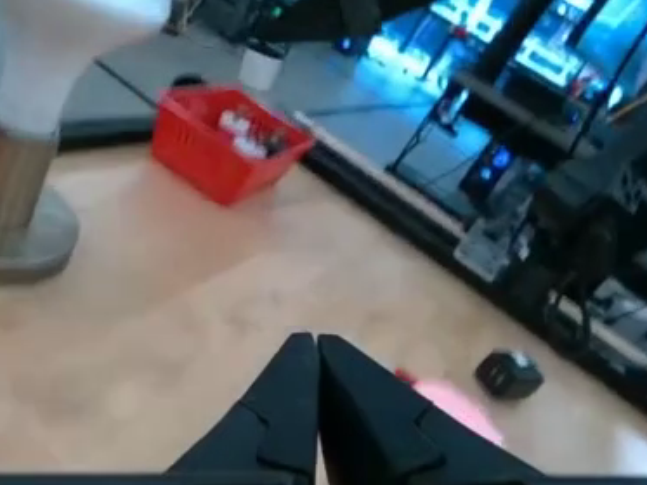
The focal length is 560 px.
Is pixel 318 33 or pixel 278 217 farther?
pixel 278 217

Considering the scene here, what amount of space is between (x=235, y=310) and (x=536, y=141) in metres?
0.780

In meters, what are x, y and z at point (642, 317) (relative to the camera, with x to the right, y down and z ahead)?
(0.496, 0.119, 0.932)

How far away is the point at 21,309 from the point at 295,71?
194.10 inches

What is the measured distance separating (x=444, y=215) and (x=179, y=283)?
47.1 centimetres

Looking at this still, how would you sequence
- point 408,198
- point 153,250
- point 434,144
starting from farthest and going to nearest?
point 434,144, point 408,198, point 153,250

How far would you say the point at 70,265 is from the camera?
1.075ft

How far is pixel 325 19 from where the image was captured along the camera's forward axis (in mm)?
428

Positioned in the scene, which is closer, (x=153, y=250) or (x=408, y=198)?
(x=153, y=250)

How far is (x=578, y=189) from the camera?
582 millimetres

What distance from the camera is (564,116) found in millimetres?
1016

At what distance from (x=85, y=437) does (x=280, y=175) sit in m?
0.376

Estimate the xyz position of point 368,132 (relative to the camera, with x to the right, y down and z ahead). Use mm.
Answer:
(338, -862, 4495)

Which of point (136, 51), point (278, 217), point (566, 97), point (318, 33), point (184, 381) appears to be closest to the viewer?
point (184, 381)

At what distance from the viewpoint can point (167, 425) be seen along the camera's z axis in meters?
0.273

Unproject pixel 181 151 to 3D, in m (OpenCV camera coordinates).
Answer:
(-0.123, -0.079, 0.476)

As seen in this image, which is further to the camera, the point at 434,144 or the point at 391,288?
the point at 434,144

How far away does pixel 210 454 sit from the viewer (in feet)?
0.198

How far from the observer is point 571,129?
1.011 meters

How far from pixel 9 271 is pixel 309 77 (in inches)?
196.15

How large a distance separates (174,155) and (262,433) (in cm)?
44.5

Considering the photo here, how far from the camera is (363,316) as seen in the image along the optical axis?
0.464m

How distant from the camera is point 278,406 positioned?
0.243 feet
